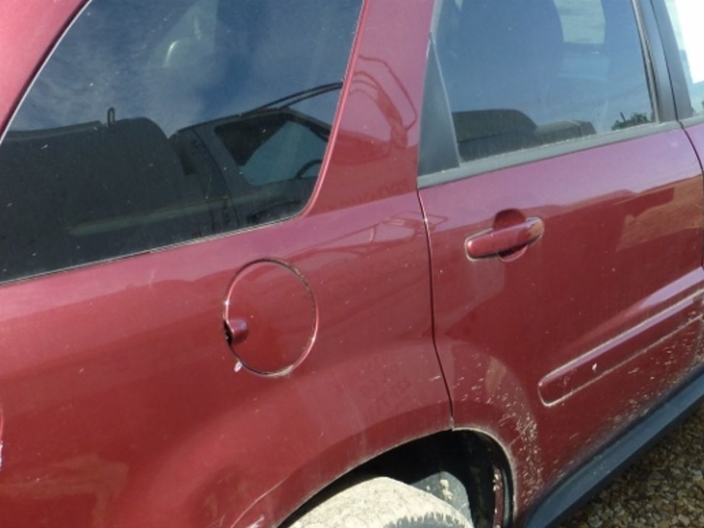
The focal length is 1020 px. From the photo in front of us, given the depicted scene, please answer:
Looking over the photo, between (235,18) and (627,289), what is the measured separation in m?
1.23

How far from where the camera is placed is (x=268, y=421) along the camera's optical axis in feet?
5.41

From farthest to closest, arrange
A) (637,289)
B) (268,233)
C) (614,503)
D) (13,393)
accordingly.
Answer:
(614,503) > (637,289) > (268,233) > (13,393)

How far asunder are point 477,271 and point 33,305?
0.90 meters

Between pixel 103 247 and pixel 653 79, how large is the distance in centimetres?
172

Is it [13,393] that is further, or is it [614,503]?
[614,503]

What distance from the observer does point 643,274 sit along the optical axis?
2.54m

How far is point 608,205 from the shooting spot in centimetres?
236

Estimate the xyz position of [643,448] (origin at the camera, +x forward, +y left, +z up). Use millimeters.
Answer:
(2741, -805, -512)

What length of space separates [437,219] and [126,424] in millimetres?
736

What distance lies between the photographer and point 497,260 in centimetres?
207

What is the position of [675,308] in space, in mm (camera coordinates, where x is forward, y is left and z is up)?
(2748, -895, -122)

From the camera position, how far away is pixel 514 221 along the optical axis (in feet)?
6.90

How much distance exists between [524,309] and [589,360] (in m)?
0.38

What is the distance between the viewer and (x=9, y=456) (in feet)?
4.56

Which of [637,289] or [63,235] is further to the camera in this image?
[637,289]

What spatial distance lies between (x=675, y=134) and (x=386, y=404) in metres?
1.32

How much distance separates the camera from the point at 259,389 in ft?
5.38

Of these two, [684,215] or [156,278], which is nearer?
[156,278]

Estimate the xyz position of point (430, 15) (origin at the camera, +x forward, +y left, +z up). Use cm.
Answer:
(203, -16, 49)

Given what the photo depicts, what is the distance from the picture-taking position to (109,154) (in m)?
1.57

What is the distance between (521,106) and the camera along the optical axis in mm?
2293

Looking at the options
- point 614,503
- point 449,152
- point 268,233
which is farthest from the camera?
point 614,503
